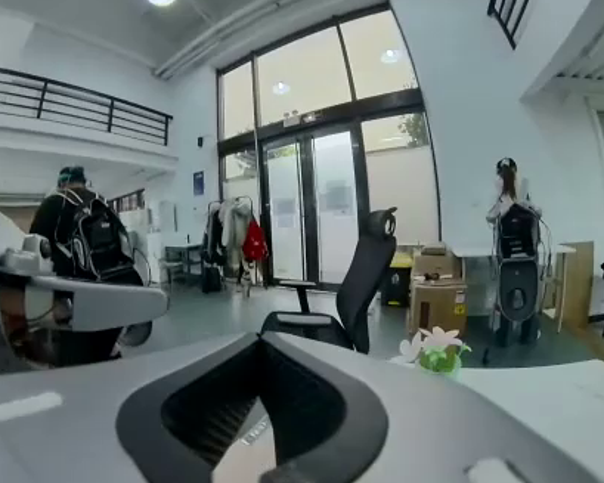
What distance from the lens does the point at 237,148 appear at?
11.045 ft

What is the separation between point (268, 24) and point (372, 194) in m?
3.099

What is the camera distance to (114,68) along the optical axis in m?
2.354

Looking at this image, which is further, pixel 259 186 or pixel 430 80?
pixel 259 186

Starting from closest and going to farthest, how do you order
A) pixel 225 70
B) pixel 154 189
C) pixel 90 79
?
pixel 90 79
pixel 225 70
pixel 154 189

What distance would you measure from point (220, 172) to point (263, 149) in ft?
2.925

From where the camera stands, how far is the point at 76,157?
2.102 metres

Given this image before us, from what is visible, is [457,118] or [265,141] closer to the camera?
[457,118]

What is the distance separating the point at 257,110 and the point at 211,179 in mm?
1388

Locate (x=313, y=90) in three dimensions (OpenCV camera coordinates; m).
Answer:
(0.239, -2.155, 2.832)

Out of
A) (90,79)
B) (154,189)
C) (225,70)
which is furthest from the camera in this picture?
(154,189)

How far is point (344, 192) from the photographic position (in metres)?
2.885

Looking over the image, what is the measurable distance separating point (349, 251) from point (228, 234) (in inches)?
64.84

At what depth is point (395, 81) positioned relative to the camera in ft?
7.900

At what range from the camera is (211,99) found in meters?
3.283

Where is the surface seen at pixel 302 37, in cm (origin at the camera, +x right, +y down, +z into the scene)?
(13.9, -321.3, 275.5)

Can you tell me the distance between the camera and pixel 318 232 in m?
3.089

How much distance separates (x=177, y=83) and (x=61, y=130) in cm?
257.3

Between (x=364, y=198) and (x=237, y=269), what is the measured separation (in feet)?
6.948

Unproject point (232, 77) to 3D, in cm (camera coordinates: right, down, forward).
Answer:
(-117.9, -302.8, 333.3)

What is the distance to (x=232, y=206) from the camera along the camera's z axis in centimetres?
298.3

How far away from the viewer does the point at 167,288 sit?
3155 mm
